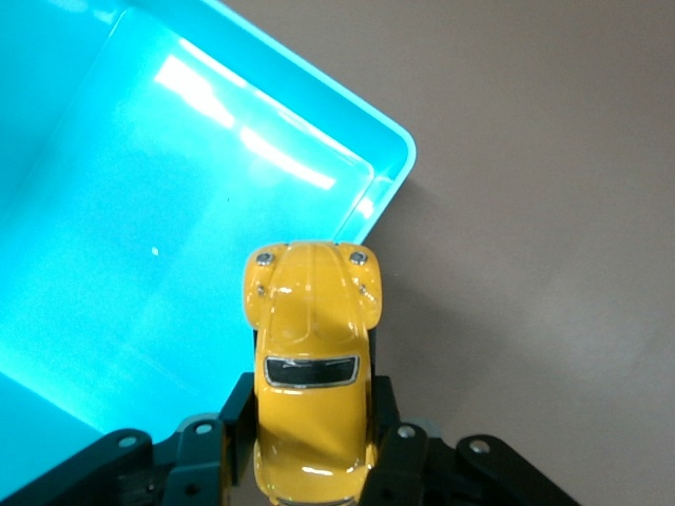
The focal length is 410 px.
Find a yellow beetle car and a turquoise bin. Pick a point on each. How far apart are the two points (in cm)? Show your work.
Yellow beetle car: at (312, 294), depth: about 13.7 cm
Turquoise bin: at (172, 142), depth: about 30.3 cm
Offset in the image plane: about 15.2 cm
Depth offset = 30.3 - 13.7 = 16.6 cm
Straight-line distance = sqrt(offset in the image plane^2 + depth offset^2) = sqrt(15.2^2 + 16.6^2) = 22.5 cm
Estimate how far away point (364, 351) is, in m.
0.14
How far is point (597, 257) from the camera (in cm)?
31.9
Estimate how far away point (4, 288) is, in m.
0.31
